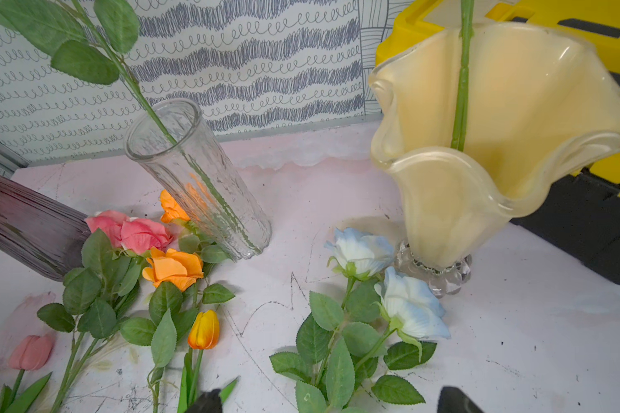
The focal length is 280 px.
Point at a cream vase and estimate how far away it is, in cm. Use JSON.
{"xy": [493, 130], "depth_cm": 22.8}
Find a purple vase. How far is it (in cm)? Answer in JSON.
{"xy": [8, 208], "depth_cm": 35.0}
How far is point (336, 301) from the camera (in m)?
0.33
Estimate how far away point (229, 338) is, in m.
0.36
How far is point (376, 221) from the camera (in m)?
0.41
